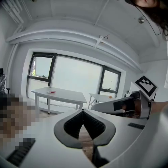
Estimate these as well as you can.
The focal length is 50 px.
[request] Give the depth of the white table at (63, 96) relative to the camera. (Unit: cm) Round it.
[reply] around 78 cm
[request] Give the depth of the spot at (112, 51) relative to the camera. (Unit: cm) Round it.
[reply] around 117 cm
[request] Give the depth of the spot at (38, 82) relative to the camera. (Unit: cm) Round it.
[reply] around 138 cm
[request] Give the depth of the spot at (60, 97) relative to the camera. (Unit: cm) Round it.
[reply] around 68 cm
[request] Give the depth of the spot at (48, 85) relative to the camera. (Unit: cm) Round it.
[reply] around 139 cm
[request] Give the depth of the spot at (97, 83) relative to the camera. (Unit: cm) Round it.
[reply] around 182 cm
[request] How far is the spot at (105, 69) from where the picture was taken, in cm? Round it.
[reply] around 179 cm
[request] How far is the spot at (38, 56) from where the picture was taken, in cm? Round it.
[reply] around 127 cm
